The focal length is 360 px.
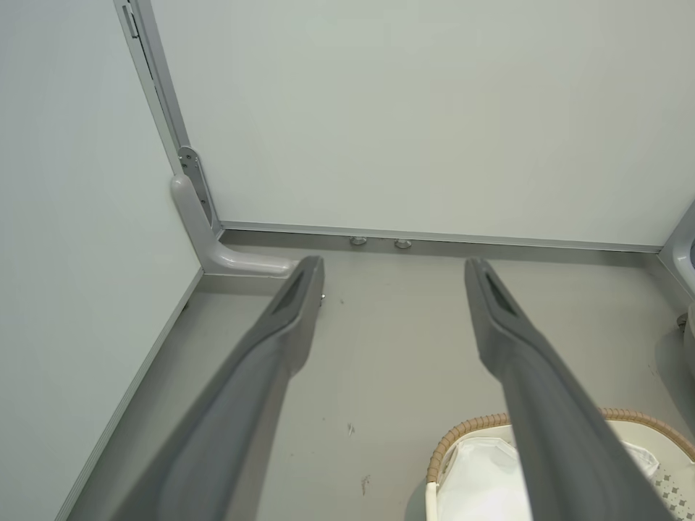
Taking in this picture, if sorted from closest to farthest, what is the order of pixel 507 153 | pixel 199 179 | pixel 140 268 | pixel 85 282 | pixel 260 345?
pixel 260 345 < pixel 85 282 < pixel 140 268 < pixel 507 153 < pixel 199 179

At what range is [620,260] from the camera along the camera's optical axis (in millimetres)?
792

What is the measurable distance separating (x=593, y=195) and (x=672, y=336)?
32.5 cm

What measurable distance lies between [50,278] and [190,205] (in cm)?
27.0

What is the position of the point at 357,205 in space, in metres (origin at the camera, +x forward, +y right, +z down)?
(0.739, 0.023, -0.115)

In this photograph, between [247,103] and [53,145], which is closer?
[53,145]

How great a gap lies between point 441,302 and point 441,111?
0.369 m

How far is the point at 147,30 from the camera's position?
579 mm

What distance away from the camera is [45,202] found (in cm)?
36.4

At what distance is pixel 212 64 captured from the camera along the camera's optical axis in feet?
1.985

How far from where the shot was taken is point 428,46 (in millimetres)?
539

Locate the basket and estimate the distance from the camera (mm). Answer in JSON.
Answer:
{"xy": [470, 428], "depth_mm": 381}

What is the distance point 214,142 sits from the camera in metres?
0.695

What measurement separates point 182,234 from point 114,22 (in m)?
0.302

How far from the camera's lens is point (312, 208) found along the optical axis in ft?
2.490

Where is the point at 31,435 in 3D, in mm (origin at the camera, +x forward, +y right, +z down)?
(347, -306, 169)

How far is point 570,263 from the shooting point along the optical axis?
0.794m
